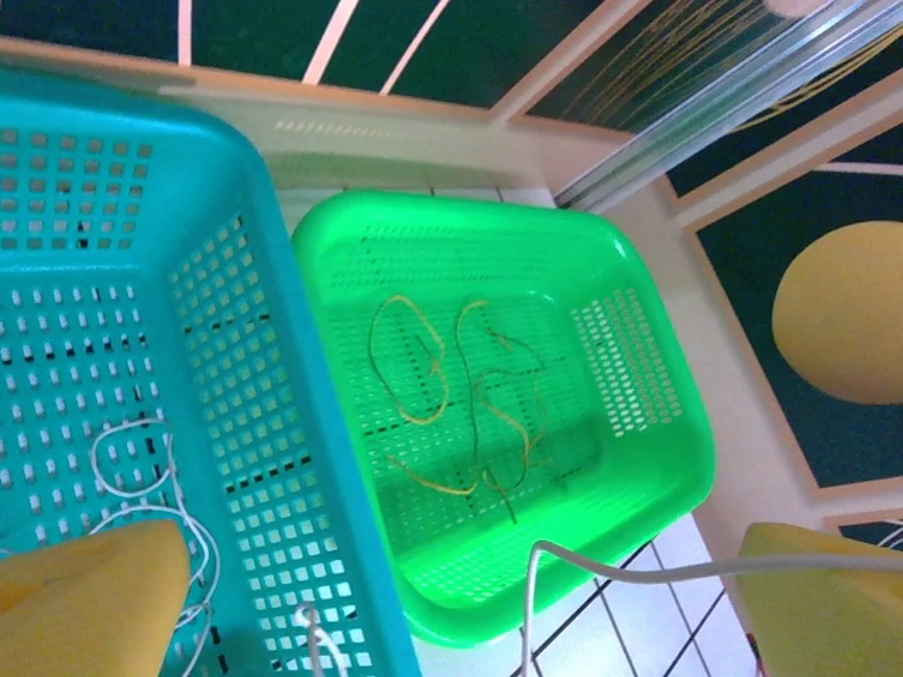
the teal basket at (155, 302) lateral side = left
range to the teal basket at (155, 302) (inches) = 12.8
